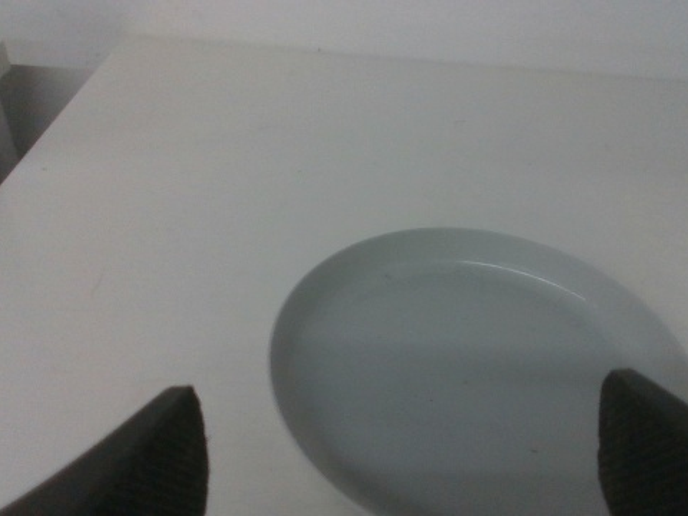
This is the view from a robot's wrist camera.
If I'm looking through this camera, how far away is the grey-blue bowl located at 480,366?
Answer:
About 0.293 meters
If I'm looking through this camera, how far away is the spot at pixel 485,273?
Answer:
About 0.347 meters
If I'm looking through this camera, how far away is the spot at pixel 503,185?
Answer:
About 0.425 meters
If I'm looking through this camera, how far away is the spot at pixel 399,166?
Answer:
About 0.441 meters
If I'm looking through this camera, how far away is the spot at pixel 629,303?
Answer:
About 0.310 meters
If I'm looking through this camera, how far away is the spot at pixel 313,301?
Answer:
About 0.319 meters
